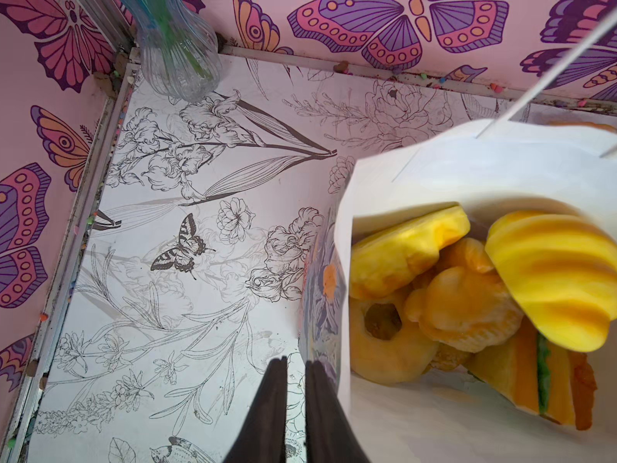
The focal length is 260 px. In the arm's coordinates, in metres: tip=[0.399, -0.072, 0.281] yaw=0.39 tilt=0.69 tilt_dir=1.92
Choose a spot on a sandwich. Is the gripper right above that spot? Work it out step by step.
Sandwich: pixel (540, 381)
Going straight down, the gripper lands at: (300, 374)
Offset right in the image ≈ 0.164 m
Offset up in the image ≈ -0.029 m
Image right, in the arm's axes = (cos(yaw), sin(yaw)) = (cos(0.39), sin(0.39)) = (0.925, 0.380)
Image up, in the arm's axes = (-sin(yaw), cos(yaw)) = (-0.380, 0.925)
Move = offset right × image right + offset up × image up = 0.164 × (0.925, 0.380) + (-0.029) × (-0.380, 0.925) = (0.163, 0.035) m
New position = tip + move = (0.399, -0.072) + (0.163, 0.035) = (0.562, -0.037) m
Length of the move = √(0.163² + 0.035²) = 0.167 m
Lined up (within 0.02 m)? 0.167 ≥ 0.02, so no
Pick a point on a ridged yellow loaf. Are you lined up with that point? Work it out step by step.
Ridged yellow loaf: pixel (555, 280)
Going straight down, the gripper lands at: (300, 374)
Offset right in the image ≈ 0.159 m
Offset up in the image ≈ 0.033 m
Image right, in the arm's axes = (cos(yaw), sin(yaw)) = (cos(0.39), sin(0.39)) = (0.925, 0.380)
Image up, in the arm's axes = (-sin(yaw), cos(yaw)) = (-0.380, 0.925)
Move = offset right × image right + offset up × image up = 0.159 × (0.925, 0.380) + 0.033 × (-0.380, 0.925) = (0.135, 0.091) m
New position = tip + move = (0.399, -0.072) + (0.135, 0.091) = (0.534, 0.019) m
Length of the move = √(0.135² + 0.091²) = 0.163 m
Lined up (within 0.02 m)? 0.163 ≥ 0.02, so no
